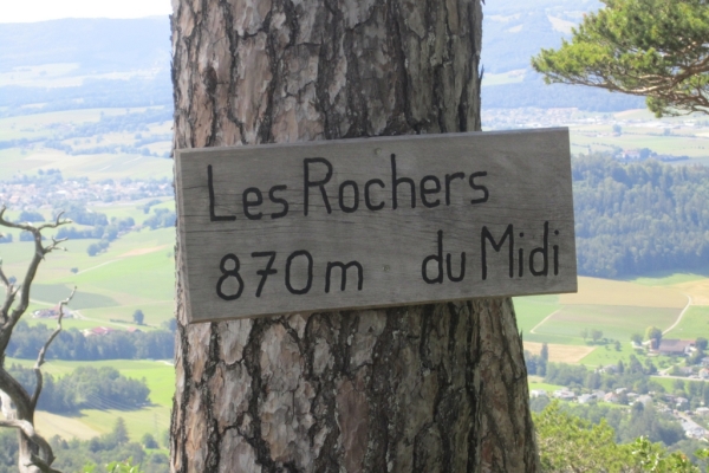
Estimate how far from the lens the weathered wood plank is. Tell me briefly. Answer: The weathered wood plank sits about 1.43 m away.
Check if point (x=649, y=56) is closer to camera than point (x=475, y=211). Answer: no
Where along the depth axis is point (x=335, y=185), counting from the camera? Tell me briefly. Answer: Close to 1.43 m.
